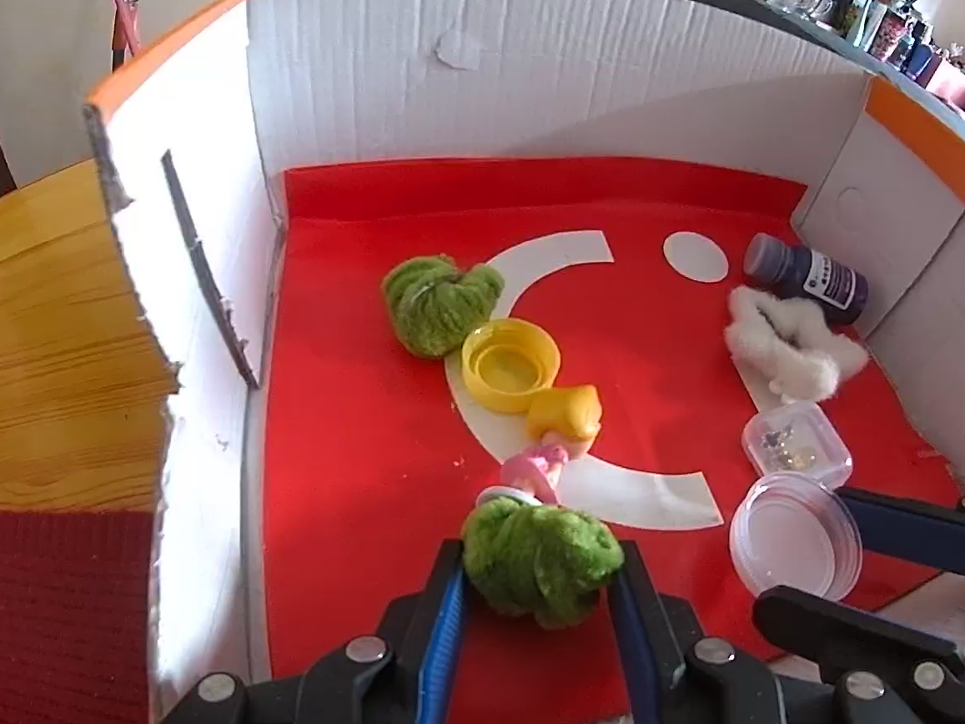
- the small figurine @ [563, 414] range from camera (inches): 5.6
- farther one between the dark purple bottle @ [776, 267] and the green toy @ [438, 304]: dark purple bottle
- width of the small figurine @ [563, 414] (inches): 0.8
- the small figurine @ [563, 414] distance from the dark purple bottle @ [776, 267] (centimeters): 12.9
